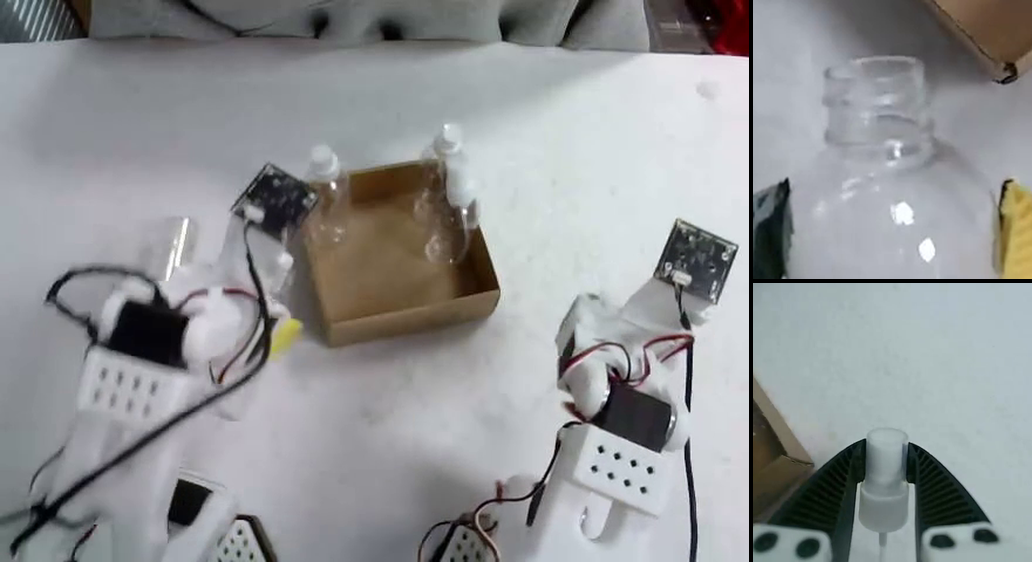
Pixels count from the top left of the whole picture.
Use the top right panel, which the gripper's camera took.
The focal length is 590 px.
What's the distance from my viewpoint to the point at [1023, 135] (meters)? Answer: 0.237
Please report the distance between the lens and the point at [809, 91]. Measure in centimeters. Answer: 24.1
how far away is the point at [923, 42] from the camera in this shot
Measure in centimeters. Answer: 23.8
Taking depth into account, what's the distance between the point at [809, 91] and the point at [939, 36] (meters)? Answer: 0.057
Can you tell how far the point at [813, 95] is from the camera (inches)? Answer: 9.5
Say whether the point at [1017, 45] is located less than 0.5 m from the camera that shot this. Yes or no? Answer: yes
